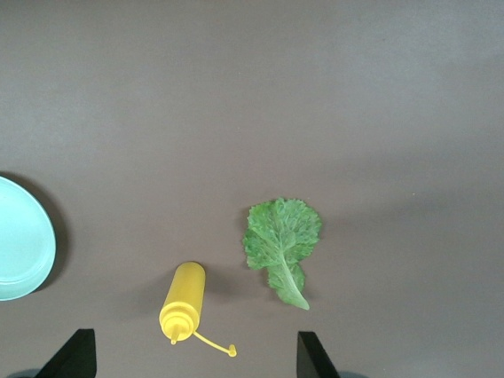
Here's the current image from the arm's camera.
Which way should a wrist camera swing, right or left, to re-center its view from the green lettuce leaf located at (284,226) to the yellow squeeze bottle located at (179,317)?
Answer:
Left
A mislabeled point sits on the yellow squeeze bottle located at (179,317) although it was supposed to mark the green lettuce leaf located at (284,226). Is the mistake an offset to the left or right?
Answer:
Left
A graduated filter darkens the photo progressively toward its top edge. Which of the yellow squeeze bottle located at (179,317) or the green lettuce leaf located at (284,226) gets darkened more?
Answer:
The green lettuce leaf
